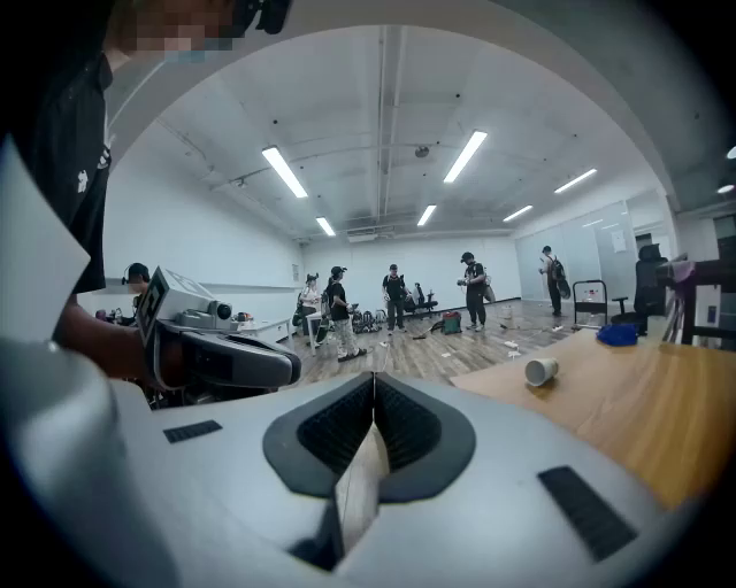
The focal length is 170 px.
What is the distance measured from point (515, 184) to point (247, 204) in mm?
6708

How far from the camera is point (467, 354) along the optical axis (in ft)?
7.171

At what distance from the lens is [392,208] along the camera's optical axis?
489.6cm

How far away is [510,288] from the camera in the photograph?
5.541 metres

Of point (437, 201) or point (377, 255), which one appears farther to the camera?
point (377, 255)

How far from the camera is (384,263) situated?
18.848 ft

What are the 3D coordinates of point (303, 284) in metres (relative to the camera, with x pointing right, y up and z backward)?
(-2.432, 0.068, -5.624)

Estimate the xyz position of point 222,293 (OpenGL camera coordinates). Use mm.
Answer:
(-2595, -124, -2399)

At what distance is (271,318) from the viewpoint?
3.794 meters

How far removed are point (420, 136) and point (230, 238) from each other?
374.8 centimetres

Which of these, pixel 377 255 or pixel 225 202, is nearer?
pixel 225 202

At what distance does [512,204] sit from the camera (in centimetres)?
478.9

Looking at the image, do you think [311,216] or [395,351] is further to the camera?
[311,216]

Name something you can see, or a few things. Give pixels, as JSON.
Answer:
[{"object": "cup", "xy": [542, 371]}]

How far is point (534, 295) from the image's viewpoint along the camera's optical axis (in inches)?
181.70

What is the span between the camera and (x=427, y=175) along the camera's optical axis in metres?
3.460

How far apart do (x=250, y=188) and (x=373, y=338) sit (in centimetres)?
403.1

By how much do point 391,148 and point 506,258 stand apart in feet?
18.913
